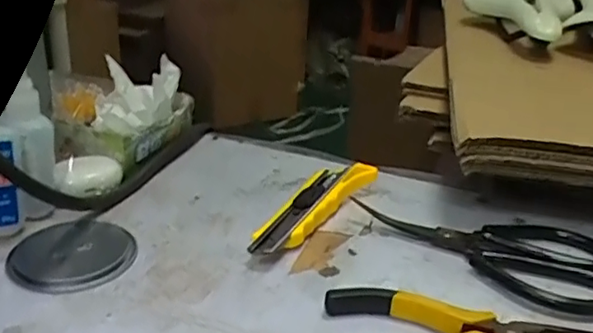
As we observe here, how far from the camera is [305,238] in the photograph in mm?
437

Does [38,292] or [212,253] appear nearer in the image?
[38,292]

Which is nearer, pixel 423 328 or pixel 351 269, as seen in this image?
pixel 423 328

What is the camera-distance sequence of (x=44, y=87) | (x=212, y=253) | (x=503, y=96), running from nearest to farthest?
(x=212, y=253), (x=44, y=87), (x=503, y=96)

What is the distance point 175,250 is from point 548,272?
0.260 m

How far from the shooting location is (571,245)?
0.443 m

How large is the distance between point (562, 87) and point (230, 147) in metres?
0.362

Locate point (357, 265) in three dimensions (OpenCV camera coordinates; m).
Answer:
(0.042, 0.069, 0.419)

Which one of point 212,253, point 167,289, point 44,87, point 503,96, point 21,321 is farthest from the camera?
point 503,96

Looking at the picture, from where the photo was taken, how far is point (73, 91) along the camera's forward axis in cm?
55.3

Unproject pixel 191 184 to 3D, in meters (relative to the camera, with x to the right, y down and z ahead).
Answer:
(-0.091, 0.015, 0.524)

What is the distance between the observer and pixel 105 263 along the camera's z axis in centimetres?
40.2

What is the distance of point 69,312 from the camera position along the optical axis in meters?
0.356

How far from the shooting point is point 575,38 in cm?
74.8

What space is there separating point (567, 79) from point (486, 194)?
20.5cm

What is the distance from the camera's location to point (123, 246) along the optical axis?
42.5 cm

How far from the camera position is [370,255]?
43.1 centimetres

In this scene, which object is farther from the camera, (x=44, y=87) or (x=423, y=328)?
(x=44, y=87)

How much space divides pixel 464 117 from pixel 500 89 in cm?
14.0

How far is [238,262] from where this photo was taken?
1.363 ft

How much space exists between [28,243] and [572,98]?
565 millimetres

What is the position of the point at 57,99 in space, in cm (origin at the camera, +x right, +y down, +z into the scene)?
(-21.9, -6.1, 55.3)

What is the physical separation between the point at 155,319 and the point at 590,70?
55.3 centimetres
